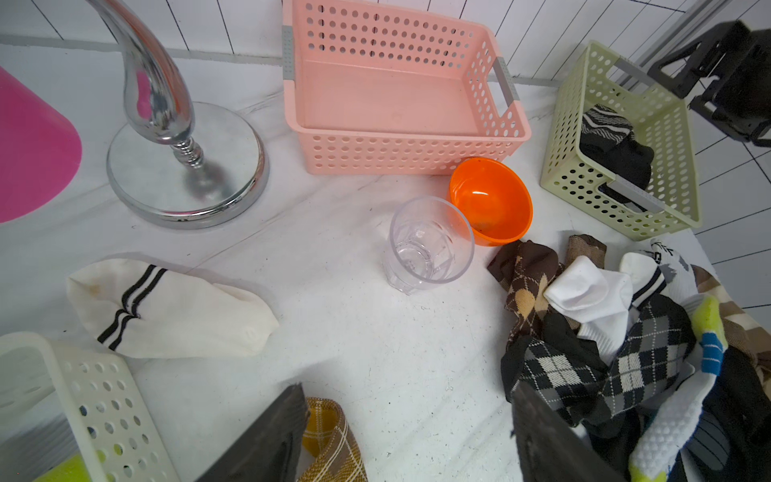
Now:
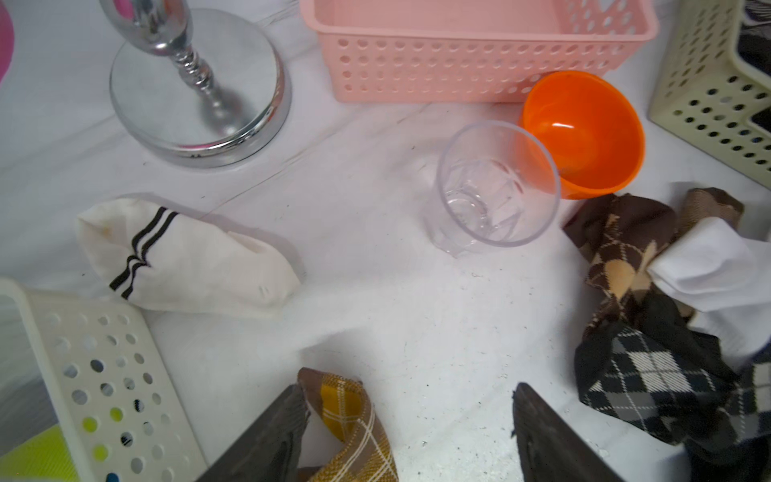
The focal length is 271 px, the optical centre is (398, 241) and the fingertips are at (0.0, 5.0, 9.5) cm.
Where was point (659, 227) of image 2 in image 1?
[547, 264]
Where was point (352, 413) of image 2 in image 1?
[328, 428]
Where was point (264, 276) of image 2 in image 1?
[247, 320]
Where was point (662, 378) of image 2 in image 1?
[561, 376]
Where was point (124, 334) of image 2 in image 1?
[115, 381]
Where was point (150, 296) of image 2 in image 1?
[140, 345]
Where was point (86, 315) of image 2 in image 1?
[88, 364]
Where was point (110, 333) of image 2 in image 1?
[105, 379]
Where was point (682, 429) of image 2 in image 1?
[576, 412]
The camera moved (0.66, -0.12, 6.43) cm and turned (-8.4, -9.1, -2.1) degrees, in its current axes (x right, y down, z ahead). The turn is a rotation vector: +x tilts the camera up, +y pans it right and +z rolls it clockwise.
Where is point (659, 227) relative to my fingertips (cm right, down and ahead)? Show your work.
In image 1: (547, 264)
Lens distortion: small
With the camera's turn undone = (547, 264) rotated by (8.4, 9.1, 2.1) degrees = (608, 231)
Parallax in x = 608 - 659 = -51 px
Pixels from centre = 608 - 398 = 210 px
Depth = (focal length · move right - pixels from centre · move ahead) / parallax = (271 · 0.66 - 210 · 6.43) / (-51) = (178.86 - 1350.3) / (-51) = -1171.44 / (-51) = 23.0 cm
Right of the camera = (x - centre x) · depth / focal length = (659 - 398) · 23.0 / 271 = 22.2 cm
Down from the camera = (y - centre y) · depth / focal length = (227 - 241) · 23.0 / 271 = -1.2 cm
From the fingertips = (right, down, depth) - fingertips = (22.2, -1.2, 23.0) - (0.0, 5.0, 9.5) = (22.2, -6.2, 13.5) cm
Would closing now pinch that exact spot? no
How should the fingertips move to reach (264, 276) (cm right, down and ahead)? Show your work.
In image 1: (247, 320)
Lens distortion: small
With the camera's turn undone = (247, 320) rotated by (8.4, 9.1, 2.1) degrees = (301, 270)
Parallax in x = 301 - 264 = 37 px
Pixels from centre = 301 - 398 = -97 px
Depth = (focal length · move right - pixels from centre · move ahead) / parallax = (271 · 0.66 - (-97) · 6.43) / 37 = (178.86 - (-623.71)) / 37 = 802.57 / 37 = 21.7 cm
Right of the camera ≈ -10.8 cm
Down from the camera ≈ 2.6 cm
From the fingertips = (right, down, depth) - fingertips = (-10.8, 2.6, 21.7) - (0.0, 5.0, 9.5) = (-10.8, -2.4, 12.2) cm
Would closing now pinch that exact spot? no
